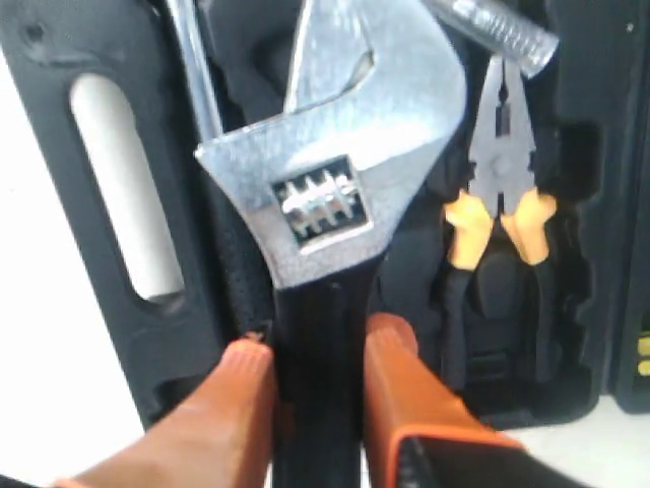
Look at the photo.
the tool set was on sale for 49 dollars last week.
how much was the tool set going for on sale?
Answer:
49 dollars
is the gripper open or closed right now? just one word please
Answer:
closed
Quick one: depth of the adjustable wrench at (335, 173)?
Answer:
Its depth is about 0.093 meters.
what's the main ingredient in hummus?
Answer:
chickpeas
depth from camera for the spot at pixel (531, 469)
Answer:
It's 0.064 meters away.
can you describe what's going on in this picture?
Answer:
an orange gripper is holding an adjustable wrench with a silver head and a black handle. behind it is a black molded tool case with a pair of pliers and some other metal tools in it, all on a white surface.
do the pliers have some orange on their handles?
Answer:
yes, the handles are orange and black.
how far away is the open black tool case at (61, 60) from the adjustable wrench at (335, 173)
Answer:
It's about 0.125 meters.
